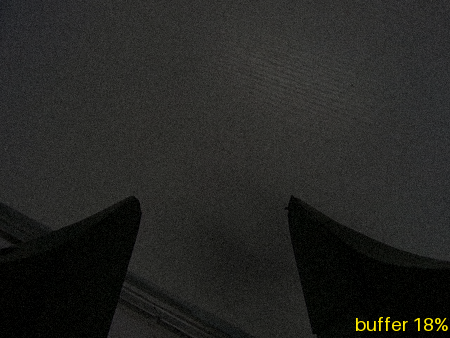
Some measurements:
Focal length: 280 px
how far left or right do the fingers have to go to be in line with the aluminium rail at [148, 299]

7.5cm to the left

